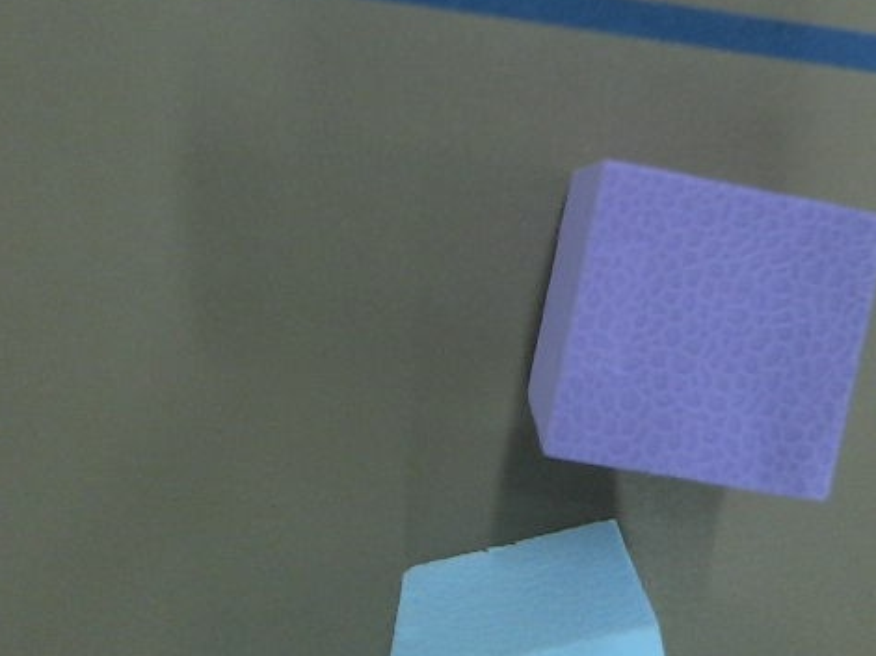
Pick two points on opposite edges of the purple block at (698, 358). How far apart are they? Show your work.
Actual size: about 6.0 cm
Edge pixels: (675, 475), (733, 185)
Size in the image = sqrt((733 - 675)^2 + (475 - 185)^2) = 296 px
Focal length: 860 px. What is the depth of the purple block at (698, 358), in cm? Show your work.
Depth = focal length * actual size / size in the image = 860 * 6.0 / 296 = 17.4 cm
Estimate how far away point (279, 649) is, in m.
0.23
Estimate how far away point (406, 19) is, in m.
0.23
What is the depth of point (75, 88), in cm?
22.2
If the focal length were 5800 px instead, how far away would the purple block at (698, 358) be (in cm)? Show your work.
Depth = focal length * actual size / size in the image = 5800 * 6.0 / 296 = 117.6 cm
